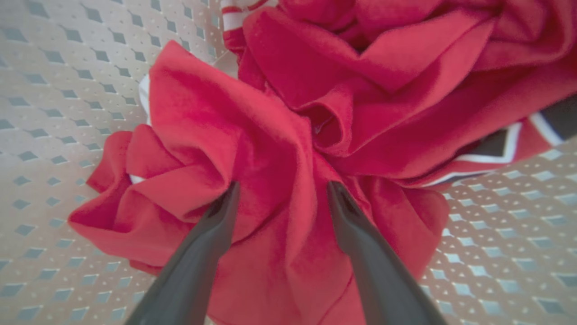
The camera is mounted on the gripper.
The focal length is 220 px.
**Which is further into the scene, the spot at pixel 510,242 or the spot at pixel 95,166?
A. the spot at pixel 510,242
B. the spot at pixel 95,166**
B. the spot at pixel 95,166

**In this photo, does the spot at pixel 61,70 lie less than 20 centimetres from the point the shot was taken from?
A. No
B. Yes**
B. Yes

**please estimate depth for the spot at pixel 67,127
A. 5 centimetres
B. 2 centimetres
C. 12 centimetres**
C. 12 centimetres

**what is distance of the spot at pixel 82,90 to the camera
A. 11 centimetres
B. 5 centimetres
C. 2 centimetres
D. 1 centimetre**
A. 11 centimetres

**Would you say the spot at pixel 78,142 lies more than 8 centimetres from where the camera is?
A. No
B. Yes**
B. Yes

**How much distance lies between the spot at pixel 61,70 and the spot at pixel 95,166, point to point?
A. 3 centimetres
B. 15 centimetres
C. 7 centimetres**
C. 7 centimetres

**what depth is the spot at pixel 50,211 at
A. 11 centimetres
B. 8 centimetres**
A. 11 centimetres

